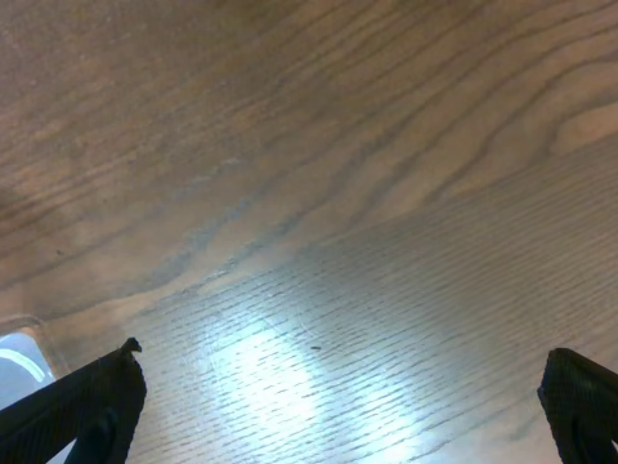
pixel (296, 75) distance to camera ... 22.4 centimeters
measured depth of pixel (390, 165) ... 23.4 centimeters
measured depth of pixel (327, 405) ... 27.1 centimeters
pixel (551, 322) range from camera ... 25.4 centimeters
